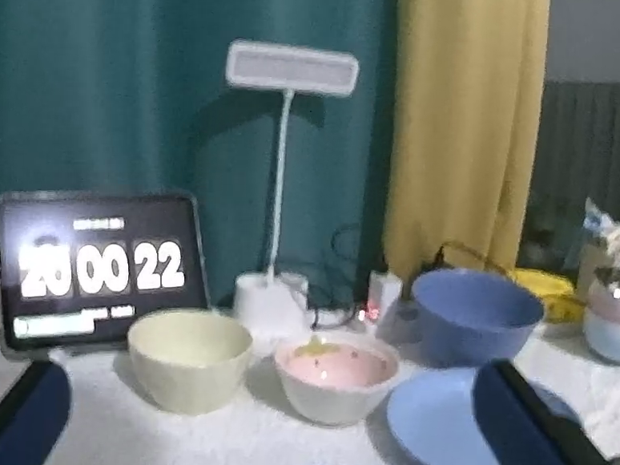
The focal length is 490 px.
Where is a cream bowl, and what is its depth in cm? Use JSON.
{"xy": [215, 345], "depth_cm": 50.0}
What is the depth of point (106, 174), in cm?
60.7
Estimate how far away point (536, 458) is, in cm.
7.6
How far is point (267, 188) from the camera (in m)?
0.613
